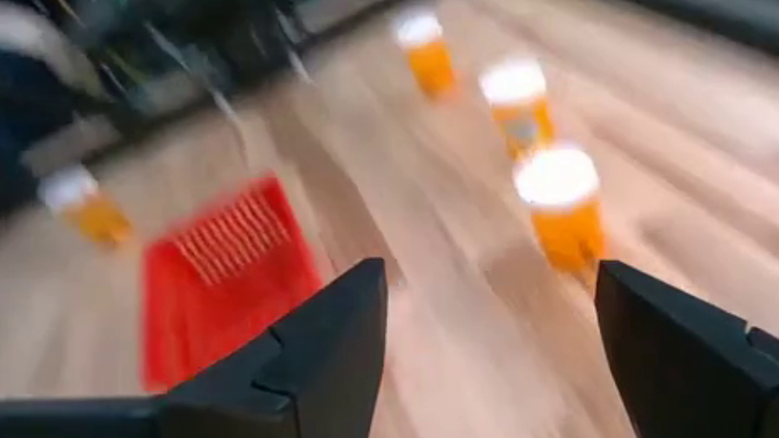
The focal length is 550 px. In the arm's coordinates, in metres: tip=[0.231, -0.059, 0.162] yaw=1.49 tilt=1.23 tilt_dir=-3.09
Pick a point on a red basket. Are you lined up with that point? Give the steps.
Red basket: pixel (228, 268)
Where the gripper would land if lowered vertically: below the image
Gap right in the image ≈ -0.263 m
Gap up in the image ≈ 0.215 m
Image right, in the arm's axes = (cos(yaw), sin(yaw)) = (cos(1.49), sin(1.49)) = (0.081, 0.997)
Image up, in the arm's axes = (-sin(yaw), cos(yaw)) = (-0.997, 0.081)
Move = gap right × image right + gap up × image up = -0.263 × (0.081, 0.997) + 0.215 × (-0.997, 0.081) = (-0.236, -0.245) m
New position = tip + move = (0.231, -0.059) + (-0.236, -0.245) = (-0.005, -0.304) m
Distance to move = √((-0.236)² + (-0.245)²) = 0.340 m
Lined up (within 0.02 m)? 0.340 ≥ 0.02, so no
